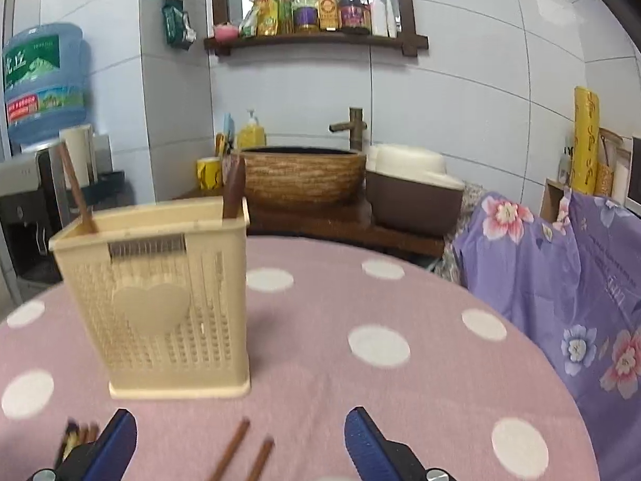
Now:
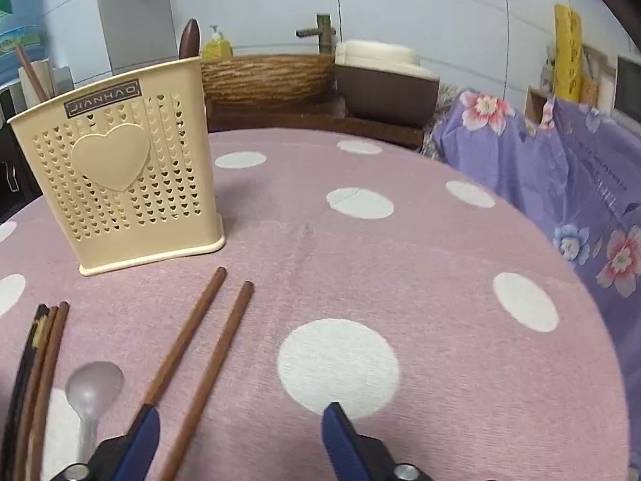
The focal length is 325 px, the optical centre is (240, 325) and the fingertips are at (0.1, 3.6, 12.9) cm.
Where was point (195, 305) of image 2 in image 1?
[220, 456]
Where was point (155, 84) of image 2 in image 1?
[200, 242]
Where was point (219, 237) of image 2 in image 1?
[245, 380]
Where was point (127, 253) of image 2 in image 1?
[158, 385]
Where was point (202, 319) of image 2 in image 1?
[225, 470]
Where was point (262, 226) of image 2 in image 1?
[286, 371]
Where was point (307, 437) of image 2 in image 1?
out of view
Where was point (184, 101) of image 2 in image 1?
[227, 262]
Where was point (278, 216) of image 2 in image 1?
[302, 361]
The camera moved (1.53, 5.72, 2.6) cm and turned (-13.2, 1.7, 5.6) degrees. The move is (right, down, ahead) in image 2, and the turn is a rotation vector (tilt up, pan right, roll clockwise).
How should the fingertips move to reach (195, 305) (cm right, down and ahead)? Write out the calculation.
Same point in image 1: (220, 456)
Lens distortion: too large to triangulate
Depth ≈ 21.6 cm
Right of the camera = (x − centre x) × depth ÷ focal length = (195 − 240) × 21.6 ÷ 325 = -3.0 cm
Down from the camera = (y − centre y) × depth ÷ focal length = (305 − 325) × 21.6 ÷ 325 = -1.3 cm
Offset = (right, down, depth) − fingertips = (-3.0, -1.3, 21.6) − (0.1, 3.6, 12.9) = (-3.1, -4.9, 8.7) cm
Between the fingers? no
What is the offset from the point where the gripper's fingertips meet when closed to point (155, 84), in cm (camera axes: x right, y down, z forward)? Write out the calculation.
Same point in image 1: (200, 242)
Lens distortion: too large to triangulate
Depth ≈ 15.5 cm
Right of the camera ≈ -5.3 cm
Down from the camera ≈ -15.0 cm
Offset = (right, down, depth) − fingertips = (-5.3, -15.0, 15.5) − (0.1, 3.6, 12.9) = (-5.4, -18.6, 2.6) cm
Between the fingers? no
